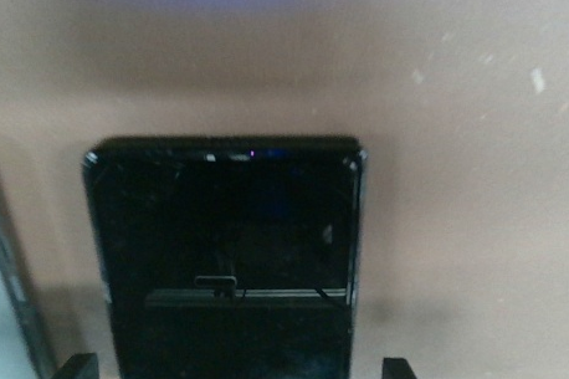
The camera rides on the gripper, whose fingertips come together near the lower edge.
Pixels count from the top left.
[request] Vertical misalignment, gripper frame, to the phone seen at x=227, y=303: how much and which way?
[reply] Just 0.034 m up.
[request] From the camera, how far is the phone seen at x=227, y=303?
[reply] Looks like 0.129 m.
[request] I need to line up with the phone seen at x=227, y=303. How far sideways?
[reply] It's 0.003 m to the left.
